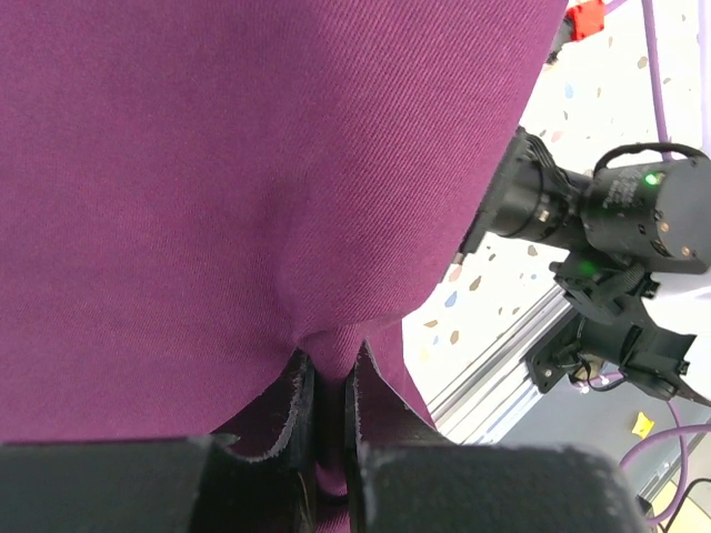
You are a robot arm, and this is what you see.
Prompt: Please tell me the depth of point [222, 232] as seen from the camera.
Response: 0.141 m

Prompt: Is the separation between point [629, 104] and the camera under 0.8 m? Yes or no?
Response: yes

